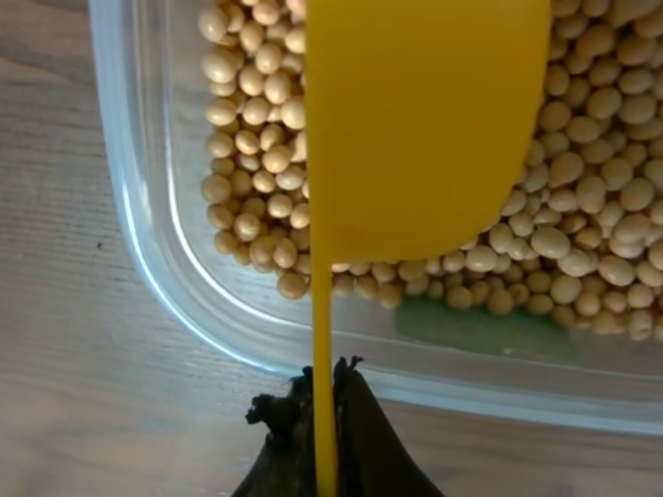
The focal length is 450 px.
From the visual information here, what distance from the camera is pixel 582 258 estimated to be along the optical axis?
0.114m

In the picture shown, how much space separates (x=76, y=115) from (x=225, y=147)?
8.6 cm

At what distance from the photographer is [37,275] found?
0.193 metres

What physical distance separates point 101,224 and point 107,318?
5.2 cm

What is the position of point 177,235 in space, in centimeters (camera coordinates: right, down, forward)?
(-3.4, -0.3, 9.7)

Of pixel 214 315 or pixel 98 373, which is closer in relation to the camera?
pixel 214 315

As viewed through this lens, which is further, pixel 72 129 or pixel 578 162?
pixel 72 129

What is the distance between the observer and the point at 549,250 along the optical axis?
0.114 meters

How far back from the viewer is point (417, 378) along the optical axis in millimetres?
109

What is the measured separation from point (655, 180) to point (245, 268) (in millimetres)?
98

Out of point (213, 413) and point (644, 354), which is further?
point (213, 413)

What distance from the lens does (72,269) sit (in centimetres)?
18.9

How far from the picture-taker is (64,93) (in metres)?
0.148

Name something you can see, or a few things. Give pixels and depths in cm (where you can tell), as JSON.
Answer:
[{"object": "bright yellow scoop", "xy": [415, 124]}, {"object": "clear plastic tub", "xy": [154, 262]}, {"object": "beans", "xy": [651, 262], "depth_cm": 11.2}]

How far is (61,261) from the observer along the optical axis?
18.7 cm

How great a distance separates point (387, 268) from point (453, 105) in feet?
0.146

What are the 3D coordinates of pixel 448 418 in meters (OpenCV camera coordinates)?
(0.058, 0.085, 0.225)

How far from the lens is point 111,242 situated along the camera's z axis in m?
0.180
